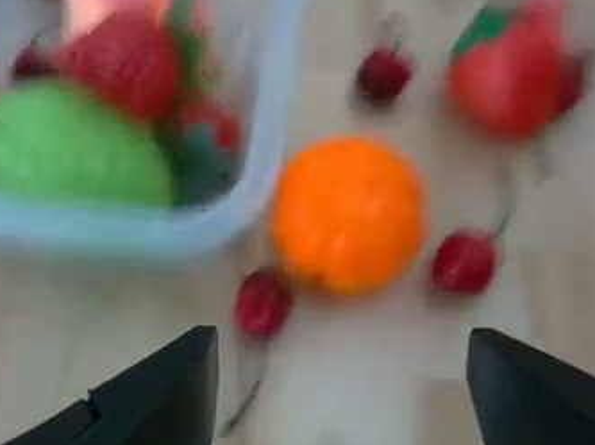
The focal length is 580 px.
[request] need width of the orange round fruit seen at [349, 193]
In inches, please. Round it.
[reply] 2 in
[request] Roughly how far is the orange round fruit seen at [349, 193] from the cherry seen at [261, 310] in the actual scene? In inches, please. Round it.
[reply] 2 in
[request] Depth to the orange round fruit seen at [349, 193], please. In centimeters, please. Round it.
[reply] 18 cm
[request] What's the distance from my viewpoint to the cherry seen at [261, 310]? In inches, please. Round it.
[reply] 8 in
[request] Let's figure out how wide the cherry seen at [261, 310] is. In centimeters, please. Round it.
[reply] 2 cm
